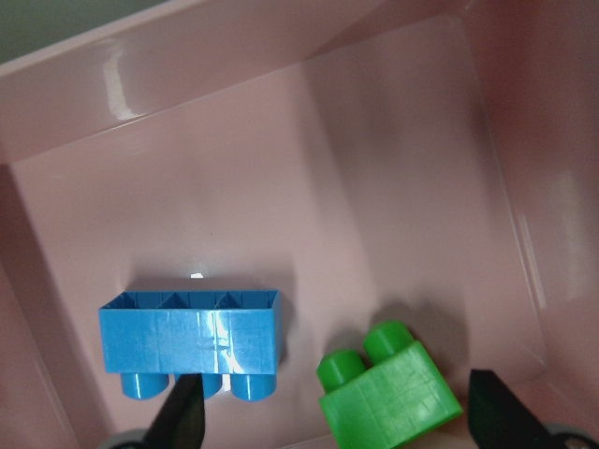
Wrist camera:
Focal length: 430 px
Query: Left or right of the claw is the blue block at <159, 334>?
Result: left
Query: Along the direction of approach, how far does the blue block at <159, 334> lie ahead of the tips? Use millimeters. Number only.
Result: 71
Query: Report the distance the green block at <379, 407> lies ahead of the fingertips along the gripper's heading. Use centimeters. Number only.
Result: 7
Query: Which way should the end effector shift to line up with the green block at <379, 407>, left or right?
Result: right
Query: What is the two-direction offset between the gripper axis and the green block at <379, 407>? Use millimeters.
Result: right: 30 / down: 46
